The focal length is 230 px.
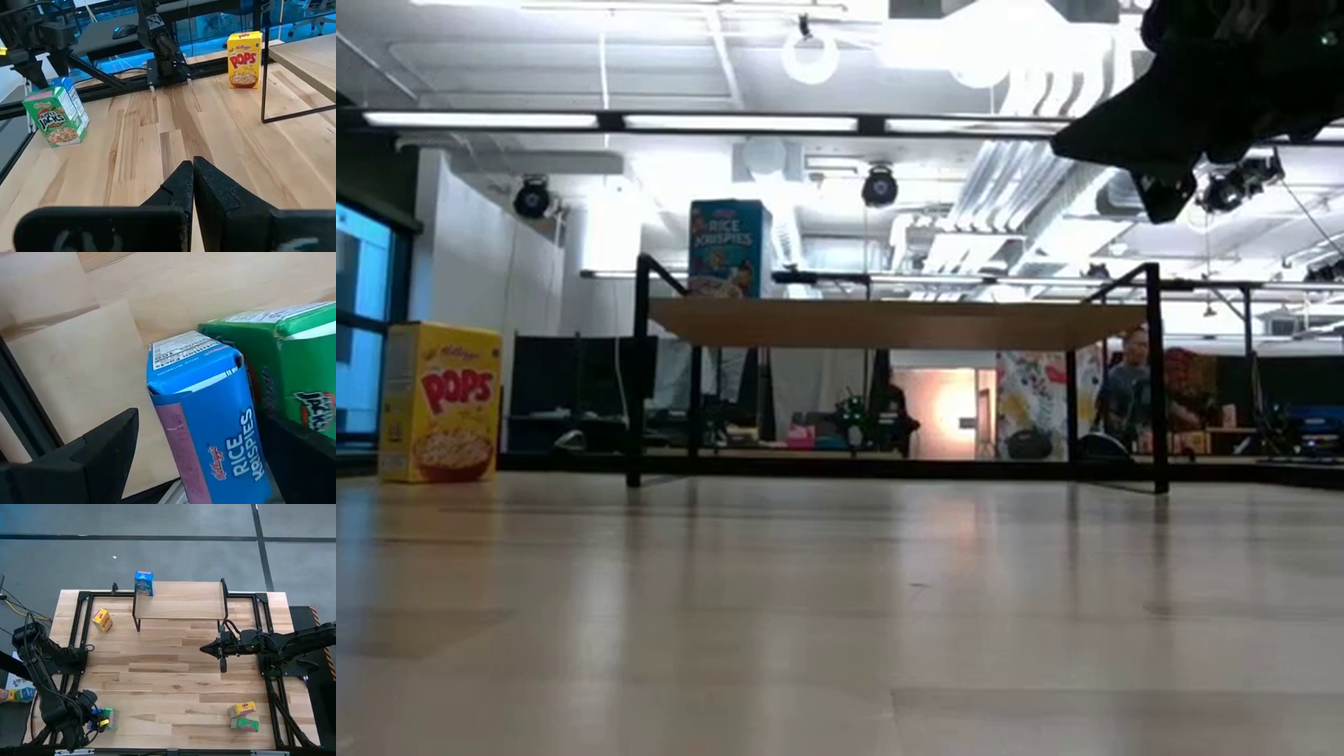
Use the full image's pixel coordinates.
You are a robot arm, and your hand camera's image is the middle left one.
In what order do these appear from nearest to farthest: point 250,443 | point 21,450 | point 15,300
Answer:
point 250,443 < point 15,300 < point 21,450

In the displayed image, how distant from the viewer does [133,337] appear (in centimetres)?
20.1

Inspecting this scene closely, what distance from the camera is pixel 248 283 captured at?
0.658ft

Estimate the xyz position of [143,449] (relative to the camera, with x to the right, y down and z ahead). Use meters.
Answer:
(-0.024, 0.073, 0.232)

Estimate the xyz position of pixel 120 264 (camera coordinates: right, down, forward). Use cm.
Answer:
(-3.8, -9.2, 18.5)

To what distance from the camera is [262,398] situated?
0.371ft

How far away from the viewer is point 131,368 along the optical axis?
8.20 inches

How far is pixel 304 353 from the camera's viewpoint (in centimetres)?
8.7

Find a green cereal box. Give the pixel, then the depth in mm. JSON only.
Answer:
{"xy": [308, 385], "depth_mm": 91}

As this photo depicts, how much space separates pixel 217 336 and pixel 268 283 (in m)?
0.10

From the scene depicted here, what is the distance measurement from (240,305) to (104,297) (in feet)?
0.39

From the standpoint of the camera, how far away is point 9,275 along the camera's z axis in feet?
0.58

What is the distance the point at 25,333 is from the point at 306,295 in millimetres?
253

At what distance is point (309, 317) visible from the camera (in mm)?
86

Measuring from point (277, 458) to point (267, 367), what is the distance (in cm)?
3.9

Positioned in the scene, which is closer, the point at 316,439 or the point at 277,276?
the point at 316,439

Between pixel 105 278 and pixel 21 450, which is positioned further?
pixel 21 450

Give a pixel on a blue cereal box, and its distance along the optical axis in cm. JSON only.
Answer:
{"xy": [210, 426], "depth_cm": 8.6}

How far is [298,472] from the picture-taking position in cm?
7.3
